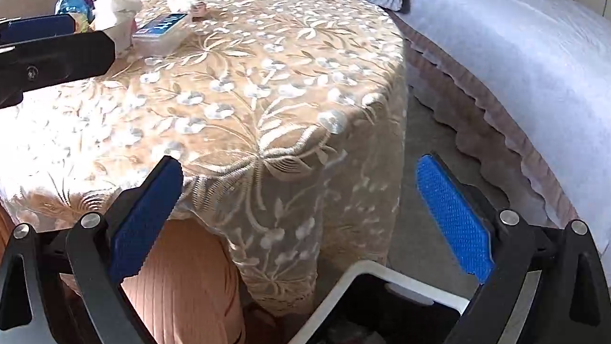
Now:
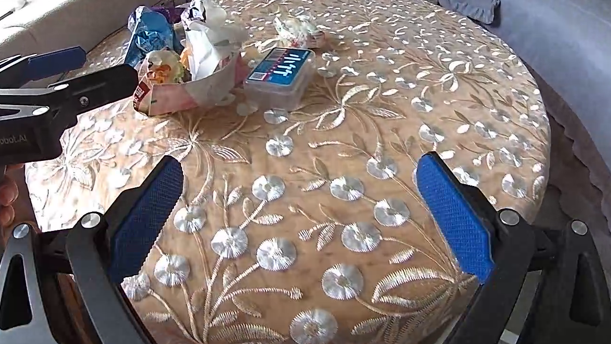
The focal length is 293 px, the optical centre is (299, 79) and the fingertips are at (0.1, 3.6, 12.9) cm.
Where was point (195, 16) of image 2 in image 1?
out of view
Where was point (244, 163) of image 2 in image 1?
[123, 89]
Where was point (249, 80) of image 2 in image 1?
[135, 34]
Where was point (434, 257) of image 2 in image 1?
[244, 138]
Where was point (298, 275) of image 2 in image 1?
[138, 149]
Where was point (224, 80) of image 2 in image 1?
[120, 39]
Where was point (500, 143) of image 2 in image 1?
[338, 70]
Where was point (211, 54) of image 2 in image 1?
[111, 18]
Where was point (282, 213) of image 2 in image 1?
[139, 114]
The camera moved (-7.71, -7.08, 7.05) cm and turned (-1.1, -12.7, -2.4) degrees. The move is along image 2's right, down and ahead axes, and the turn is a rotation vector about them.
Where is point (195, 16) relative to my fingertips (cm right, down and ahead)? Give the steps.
Same point in image 1: out of view, so can't triangulate
Depth by eye ≈ 29.3 cm
Right of the camera ≈ -11.1 cm
Down from the camera ≈ -6.7 cm
Offset = (right, down, depth) - fingertips = (-11.1, -6.7, 29.3) - (0.1, 3.6, 12.9) = (-11.2, -10.3, 16.4) cm
Between the fingers? no
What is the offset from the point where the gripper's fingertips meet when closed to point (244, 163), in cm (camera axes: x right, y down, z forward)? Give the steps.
Same point in image 1: (123, 89)
Lens distortion: large, but it has little effect on this depth
Corrected for the turn = (123, 89) rotated by (1.1, 12.7, 2.4) degrees = (202, 77)
Disparity in y = 77 - 163 = -86 px
Pixels from centre = 77 - 79 = -2 px
Depth = (focal length · move down - pixels from centre · move ahead) / disparity = (293 · (-7.08) - (-2) · 7.05) / (-86) = (-2074.44 - (-14.1)) / (-86) = -2060.34 / (-86) = 24.0 cm
Right of the camera ≈ -4.7 cm
Down from the camera ≈ 7.2 cm
Offset = (right, down, depth) - fingertips = (-4.7, 7.2, 24.0) - (0.1, 3.6, 12.9) = (-4.8, 3.6, 11.1) cm
Between the fingers? no
